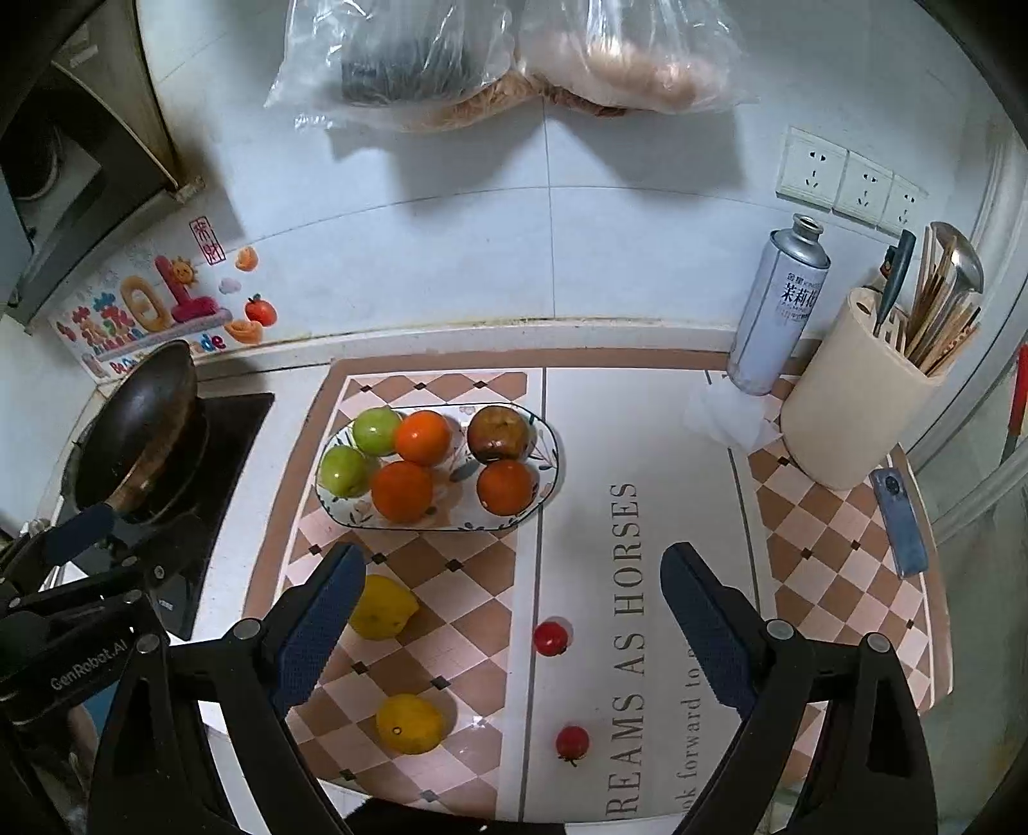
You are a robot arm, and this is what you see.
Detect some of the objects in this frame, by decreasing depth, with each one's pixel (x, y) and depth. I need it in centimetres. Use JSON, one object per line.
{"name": "red cherry tomato", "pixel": [257, 309], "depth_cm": 50.1}
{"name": "green apple", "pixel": [374, 430], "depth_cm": 41.8}
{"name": "white oval plate", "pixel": [456, 505], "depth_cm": 40.8}
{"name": "orange fruit", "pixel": [423, 438], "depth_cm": 39.9}
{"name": "green apple", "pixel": [343, 471], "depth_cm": 39.3}
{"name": "brown pomegranate", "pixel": [495, 433], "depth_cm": 39.1}
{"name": "orange fruit", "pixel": [401, 491], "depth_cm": 37.1}
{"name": "orange fruit", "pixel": [504, 487], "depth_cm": 35.9}
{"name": "silver gas canister", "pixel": [793, 268], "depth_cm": 31.0}
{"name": "red cherry tomato", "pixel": [550, 638], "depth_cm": 30.7}
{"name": "yellow lemon", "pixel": [385, 607], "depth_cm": 30.7}
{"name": "red cherry tomato", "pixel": [572, 742], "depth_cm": 25.0}
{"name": "yellow lemon", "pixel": [407, 724], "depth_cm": 24.4}

